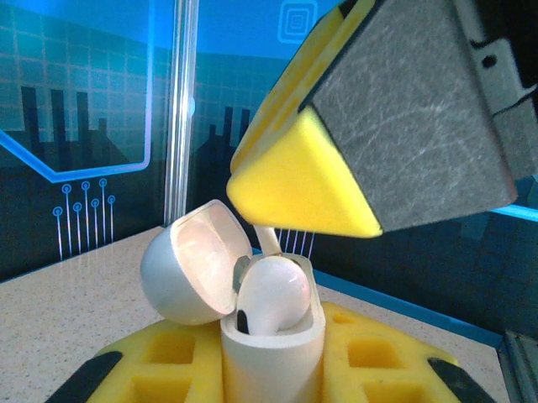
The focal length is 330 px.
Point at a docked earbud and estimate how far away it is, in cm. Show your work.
Pixel: (273, 298)
Opposite edges: (238, 295), (310, 295)
Size in the image = 310 - 238 = 72 px
Real size ≈ 1.4 cm
Depth = focal length × real size / size in the image = 330 × 1.4 / 72 = 6.4 cm
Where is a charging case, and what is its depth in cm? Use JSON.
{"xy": [187, 268], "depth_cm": 5.8}
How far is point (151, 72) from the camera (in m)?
0.682
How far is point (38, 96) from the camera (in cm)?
50.8
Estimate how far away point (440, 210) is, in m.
0.072
